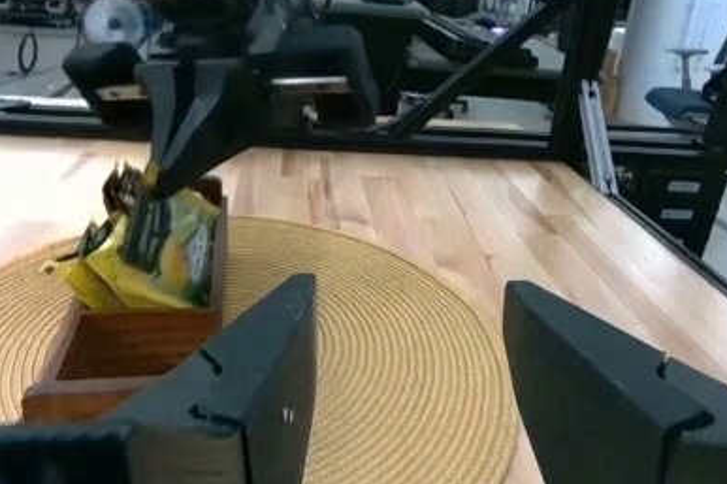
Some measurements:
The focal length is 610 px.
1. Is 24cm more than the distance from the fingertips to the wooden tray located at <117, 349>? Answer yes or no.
yes
